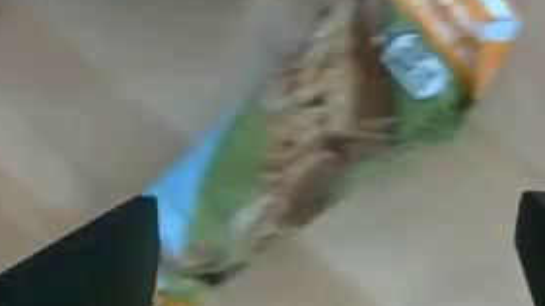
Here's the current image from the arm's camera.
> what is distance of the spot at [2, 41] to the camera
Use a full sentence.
The depth of the spot at [2, 41] is 162 millimeters.
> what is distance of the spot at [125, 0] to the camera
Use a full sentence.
The depth of the spot at [125, 0] is 144 millimeters.
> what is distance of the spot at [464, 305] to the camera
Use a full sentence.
The depth of the spot at [464, 305] is 135 millimeters.
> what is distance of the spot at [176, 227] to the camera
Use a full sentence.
The depth of the spot at [176, 227] is 128 millimeters.
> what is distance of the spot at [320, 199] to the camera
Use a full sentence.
The depth of the spot at [320, 199] is 123 millimeters.
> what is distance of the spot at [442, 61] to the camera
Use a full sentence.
The depth of the spot at [442, 61] is 104 millimeters.
